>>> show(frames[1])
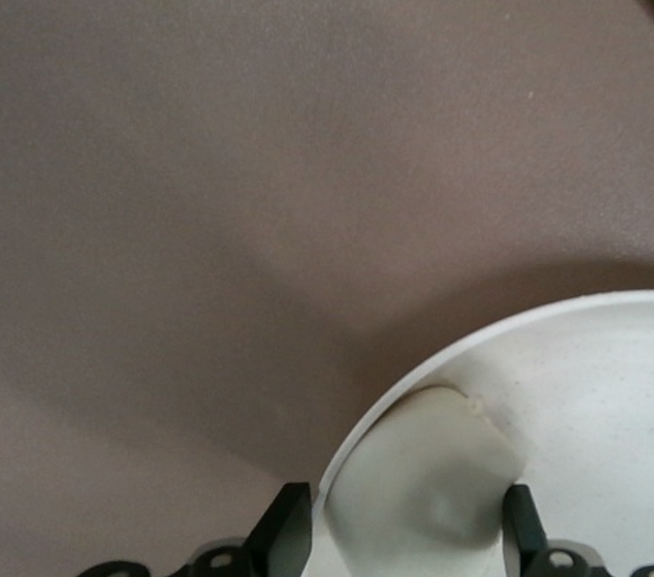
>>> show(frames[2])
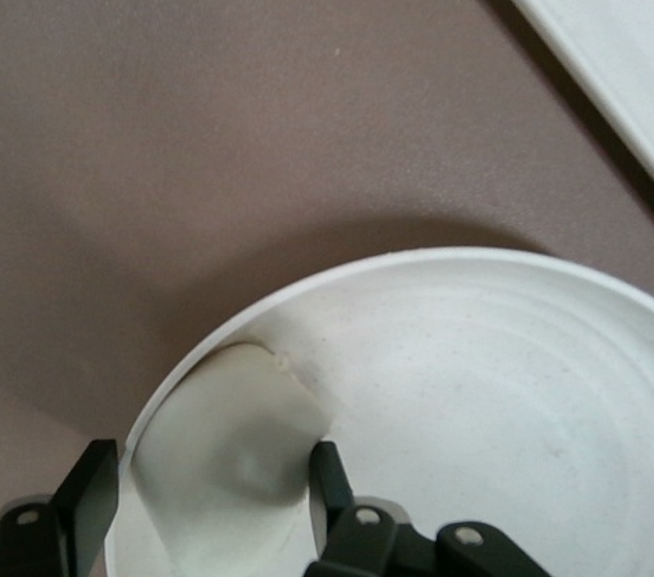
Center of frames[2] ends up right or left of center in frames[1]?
right

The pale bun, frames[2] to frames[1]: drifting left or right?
right

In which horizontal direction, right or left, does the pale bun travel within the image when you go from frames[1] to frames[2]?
left

